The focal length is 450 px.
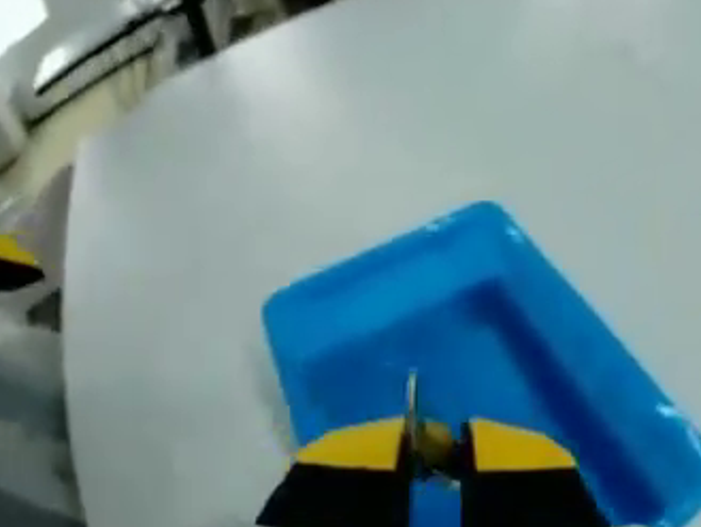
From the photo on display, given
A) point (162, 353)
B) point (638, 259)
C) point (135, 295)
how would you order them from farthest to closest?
point (135, 295)
point (162, 353)
point (638, 259)

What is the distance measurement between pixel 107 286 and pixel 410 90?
1.077 ft

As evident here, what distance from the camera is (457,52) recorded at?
1.441 feet

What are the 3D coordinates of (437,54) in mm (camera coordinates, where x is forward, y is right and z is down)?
(448, 90, -226)

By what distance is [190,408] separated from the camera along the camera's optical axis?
0.25 meters

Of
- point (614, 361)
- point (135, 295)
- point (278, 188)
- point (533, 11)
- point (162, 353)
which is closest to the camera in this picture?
point (614, 361)

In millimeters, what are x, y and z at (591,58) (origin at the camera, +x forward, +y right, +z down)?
(370, 236, -202)

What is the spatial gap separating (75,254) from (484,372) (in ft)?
1.27

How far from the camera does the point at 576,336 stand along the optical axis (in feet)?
0.55

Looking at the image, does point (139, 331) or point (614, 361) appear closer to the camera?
point (614, 361)

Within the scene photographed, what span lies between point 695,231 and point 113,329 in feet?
1.32

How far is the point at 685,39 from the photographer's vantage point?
0.35 metres

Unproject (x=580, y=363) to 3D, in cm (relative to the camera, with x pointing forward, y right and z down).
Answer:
(17.2, 9.6, 4.6)

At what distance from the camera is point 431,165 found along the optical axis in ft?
1.07

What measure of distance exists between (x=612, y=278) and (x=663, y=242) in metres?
0.04

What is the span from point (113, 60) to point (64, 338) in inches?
164.91

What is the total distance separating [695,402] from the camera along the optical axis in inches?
6.37

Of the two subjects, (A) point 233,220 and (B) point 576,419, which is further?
(A) point 233,220

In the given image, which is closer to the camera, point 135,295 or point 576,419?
point 576,419

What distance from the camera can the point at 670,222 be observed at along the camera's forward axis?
228 millimetres

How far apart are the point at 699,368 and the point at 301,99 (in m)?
0.43

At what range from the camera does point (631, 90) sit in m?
0.32

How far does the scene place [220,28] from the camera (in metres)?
1.90
